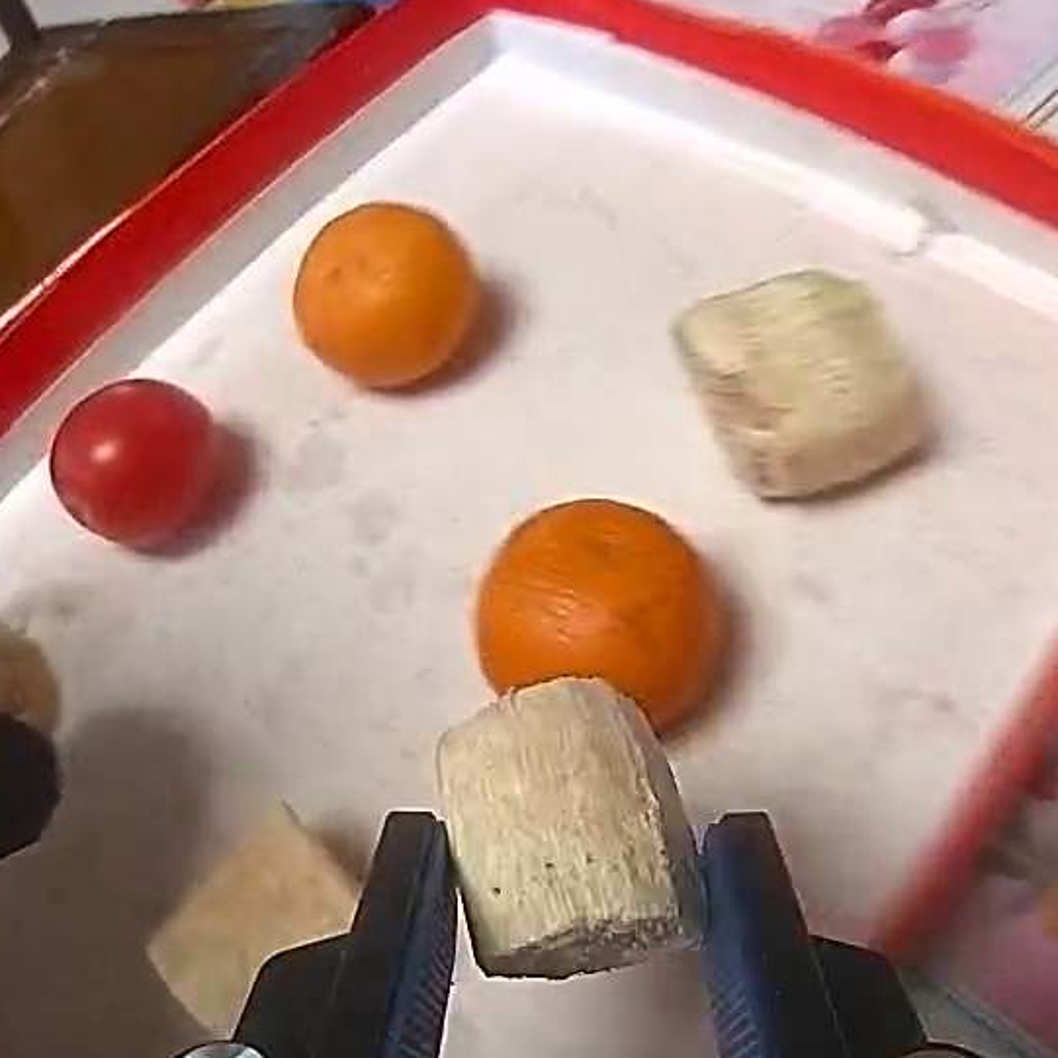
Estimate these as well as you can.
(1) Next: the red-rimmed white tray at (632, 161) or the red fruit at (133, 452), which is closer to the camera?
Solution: red fruit
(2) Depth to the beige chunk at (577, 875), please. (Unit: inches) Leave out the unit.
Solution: 4.2
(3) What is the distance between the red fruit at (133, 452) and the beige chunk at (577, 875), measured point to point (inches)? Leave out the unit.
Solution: 5.2
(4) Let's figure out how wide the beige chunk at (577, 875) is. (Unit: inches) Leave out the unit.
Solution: 0.9
